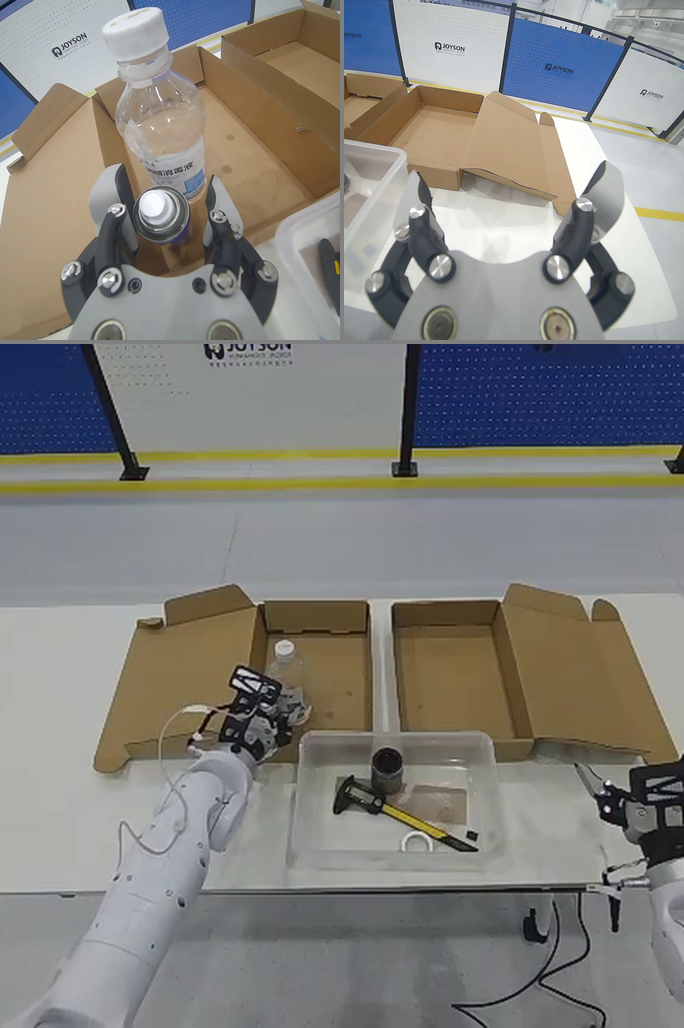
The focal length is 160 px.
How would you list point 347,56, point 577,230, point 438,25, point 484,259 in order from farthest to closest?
point 347,56
point 438,25
point 484,259
point 577,230

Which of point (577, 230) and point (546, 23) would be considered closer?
point (577, 230)

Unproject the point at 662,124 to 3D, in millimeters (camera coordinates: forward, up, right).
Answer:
(2578, 751, 2504)

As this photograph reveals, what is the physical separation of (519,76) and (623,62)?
1.373 m

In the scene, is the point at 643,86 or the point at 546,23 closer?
the point at 546,23

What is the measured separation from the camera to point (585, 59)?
6.434 feet

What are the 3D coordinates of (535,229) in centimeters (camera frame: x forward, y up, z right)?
(29.9, -11.3, 4.1)

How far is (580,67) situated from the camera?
2.028m

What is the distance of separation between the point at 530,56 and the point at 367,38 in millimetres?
2257

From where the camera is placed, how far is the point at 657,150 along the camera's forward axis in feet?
7.654

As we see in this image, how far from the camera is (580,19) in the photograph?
7.391 ft

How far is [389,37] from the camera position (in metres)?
1.706

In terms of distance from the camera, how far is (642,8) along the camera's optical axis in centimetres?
235.1

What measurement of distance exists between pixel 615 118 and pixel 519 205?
2.929m

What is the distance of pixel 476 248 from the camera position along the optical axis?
254mm

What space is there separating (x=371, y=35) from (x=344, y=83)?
2.403m

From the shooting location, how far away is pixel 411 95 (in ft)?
1.367

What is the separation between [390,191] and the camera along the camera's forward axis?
0.658 ft

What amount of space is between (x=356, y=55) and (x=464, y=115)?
295.3 centimetres

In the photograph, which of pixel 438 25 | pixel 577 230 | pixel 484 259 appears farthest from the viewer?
pixel 438 25

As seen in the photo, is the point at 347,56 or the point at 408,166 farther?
the point at 347,56

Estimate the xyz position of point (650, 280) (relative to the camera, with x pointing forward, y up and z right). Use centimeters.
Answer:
(28.3, -20.5, 25.4)

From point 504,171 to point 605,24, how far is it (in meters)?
3.579
